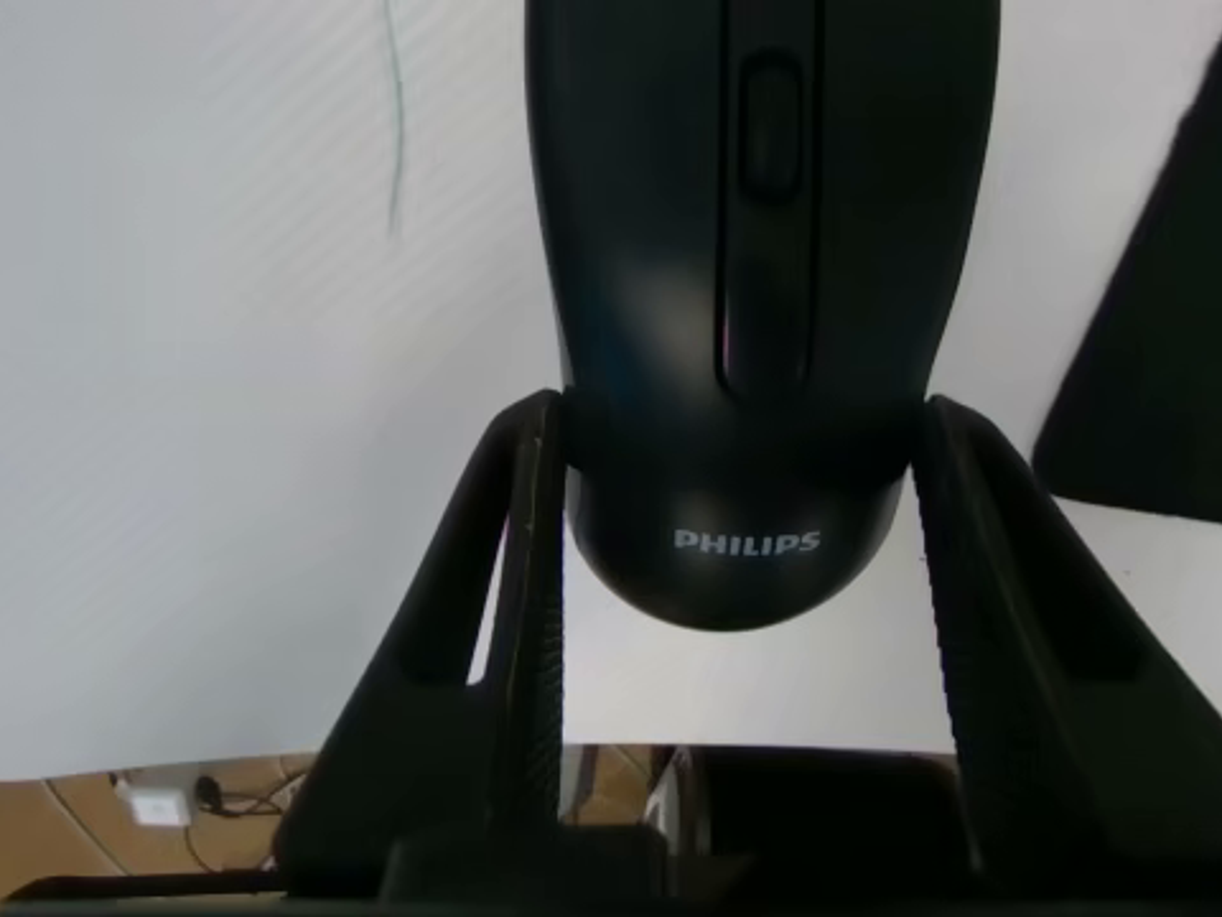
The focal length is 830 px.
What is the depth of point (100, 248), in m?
0.22
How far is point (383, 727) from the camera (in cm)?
7.7
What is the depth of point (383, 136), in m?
0.21
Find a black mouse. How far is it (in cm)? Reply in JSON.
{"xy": [757, 128], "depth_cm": 9.5}
